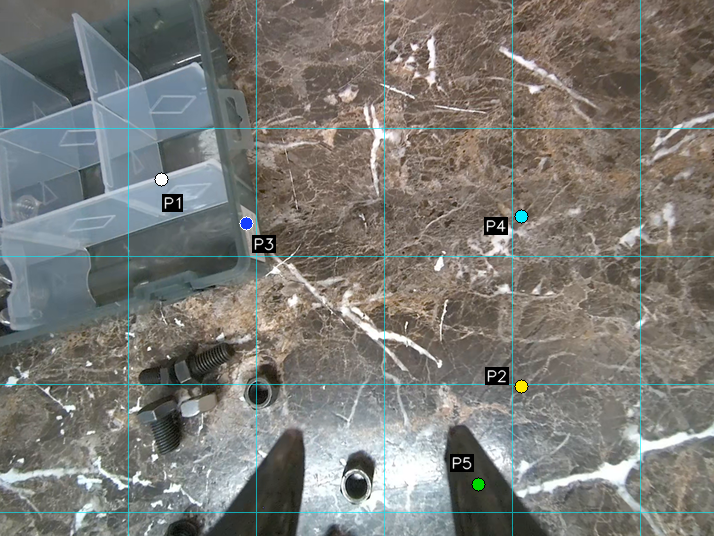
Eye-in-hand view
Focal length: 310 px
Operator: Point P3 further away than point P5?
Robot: Yes.
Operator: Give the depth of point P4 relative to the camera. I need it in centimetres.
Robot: 22.2
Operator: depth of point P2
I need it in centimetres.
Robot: 20.9
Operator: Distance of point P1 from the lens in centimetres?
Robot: 19.9
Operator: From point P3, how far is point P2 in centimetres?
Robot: 21.4
